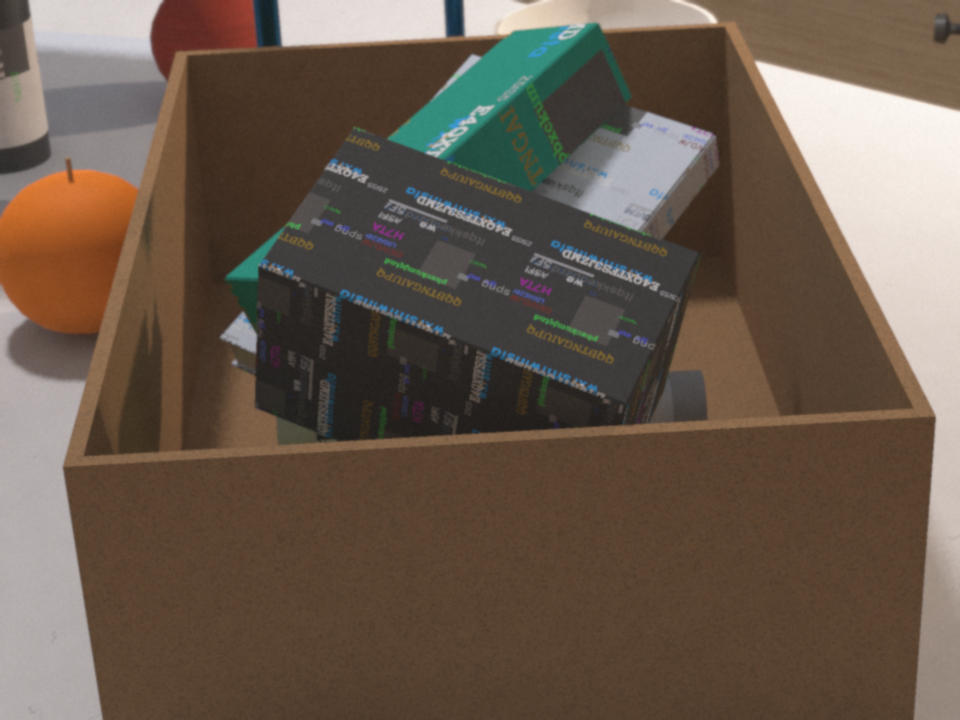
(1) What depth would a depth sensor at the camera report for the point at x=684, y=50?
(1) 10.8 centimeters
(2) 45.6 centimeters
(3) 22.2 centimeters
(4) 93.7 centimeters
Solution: (4) 93.7 centimeters
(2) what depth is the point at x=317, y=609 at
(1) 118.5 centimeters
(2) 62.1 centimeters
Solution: (2) 62.1 centimeters
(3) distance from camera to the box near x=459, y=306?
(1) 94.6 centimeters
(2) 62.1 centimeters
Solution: (2) 62.1 centimeters
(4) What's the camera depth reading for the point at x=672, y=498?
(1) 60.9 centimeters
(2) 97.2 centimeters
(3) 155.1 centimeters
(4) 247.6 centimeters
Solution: (1) 60.9 centimeters
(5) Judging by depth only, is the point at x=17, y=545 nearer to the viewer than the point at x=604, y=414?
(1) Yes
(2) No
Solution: (2) No
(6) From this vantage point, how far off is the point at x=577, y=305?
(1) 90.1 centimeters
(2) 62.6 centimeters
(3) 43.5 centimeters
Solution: (2) 62.6 centimeters
